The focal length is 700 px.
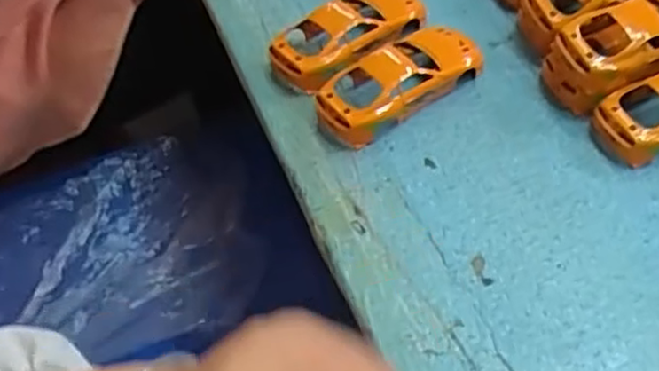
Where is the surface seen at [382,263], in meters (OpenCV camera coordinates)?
(0.032, 0.046, 0.414)

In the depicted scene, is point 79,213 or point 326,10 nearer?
point 326,10

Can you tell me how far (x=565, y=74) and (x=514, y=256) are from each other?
0.14m

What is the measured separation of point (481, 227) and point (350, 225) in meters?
0.08

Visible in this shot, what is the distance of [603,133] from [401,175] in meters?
0.14

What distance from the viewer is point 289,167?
0.46 m

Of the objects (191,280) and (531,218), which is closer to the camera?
(531,218)

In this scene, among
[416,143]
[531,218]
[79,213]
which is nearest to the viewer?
[531,218]

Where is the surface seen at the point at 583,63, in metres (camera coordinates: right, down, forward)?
(0.169, -0.082, 0.449)

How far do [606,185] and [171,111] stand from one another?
634mm

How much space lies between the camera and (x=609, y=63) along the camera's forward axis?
0.45 m

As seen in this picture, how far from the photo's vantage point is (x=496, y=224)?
0.42 meters

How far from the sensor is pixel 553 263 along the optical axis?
0.40m

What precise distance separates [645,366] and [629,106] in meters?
0.20

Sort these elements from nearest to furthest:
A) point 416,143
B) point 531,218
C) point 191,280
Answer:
point 531,218 < point 416,143 < point 191,280

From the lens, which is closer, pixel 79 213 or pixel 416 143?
pixel 416 143

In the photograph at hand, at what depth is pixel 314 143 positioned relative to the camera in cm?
48.1

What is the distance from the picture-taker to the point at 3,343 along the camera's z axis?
0.36 m

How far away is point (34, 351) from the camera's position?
1.167 ft

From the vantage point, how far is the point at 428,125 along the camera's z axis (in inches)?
18.78

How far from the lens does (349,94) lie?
1.660ft

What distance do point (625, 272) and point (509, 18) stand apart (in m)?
0.24

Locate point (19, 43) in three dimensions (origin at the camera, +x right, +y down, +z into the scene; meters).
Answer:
(-0.294, -0.136, 0.710)
